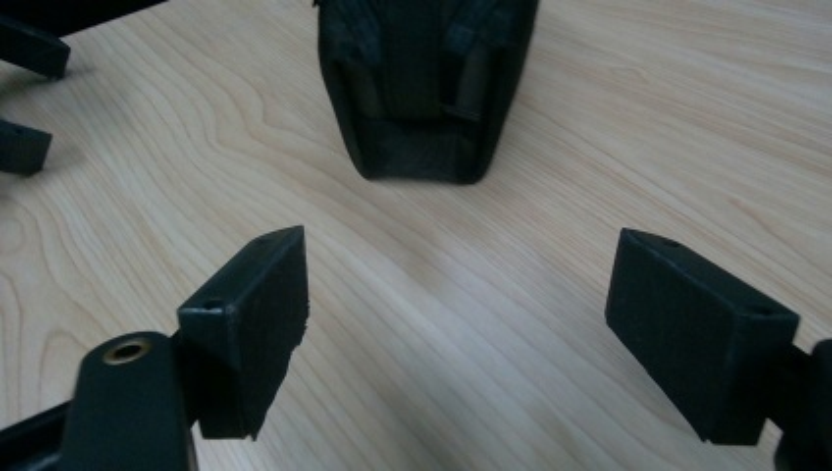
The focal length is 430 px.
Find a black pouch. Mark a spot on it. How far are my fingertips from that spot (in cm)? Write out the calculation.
Where the fingertips would meet: pixel (449, 260), depth ≈ 11.2 cm
Black pouch: pixel (422, 57), depth ≈ 14.2 cm
Ahead = object depth − fingertip depth = 14.2 − 11.2 = 3.0 cm
Right of the fingertips ≈ -0.6 cm
Down from the fingertips ≈ -6.5 cm
Straight-line distance = √(ahead² + right² + down²) = √(3.0² + (-0.6)² + (-6.5)²) = 7.2 cm
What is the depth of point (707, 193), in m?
0.175
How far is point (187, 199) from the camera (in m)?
0.189
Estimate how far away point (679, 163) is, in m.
0.186
